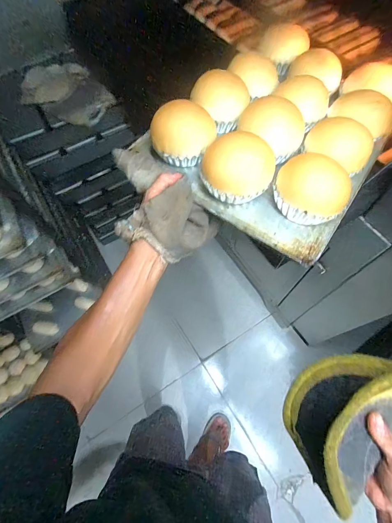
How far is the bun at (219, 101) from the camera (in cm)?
43.4
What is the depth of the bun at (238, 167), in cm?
35.9
